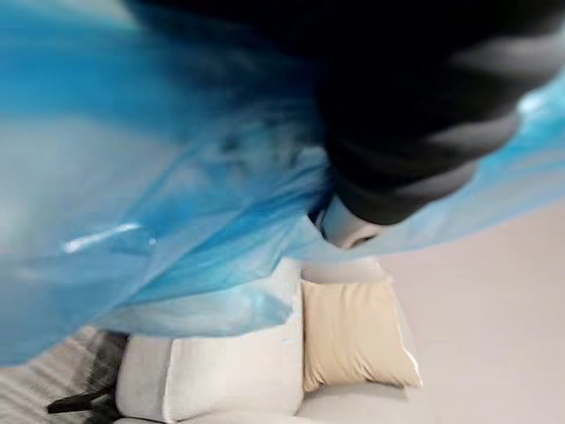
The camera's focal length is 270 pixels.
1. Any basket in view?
No
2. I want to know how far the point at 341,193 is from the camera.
6.4 cm.
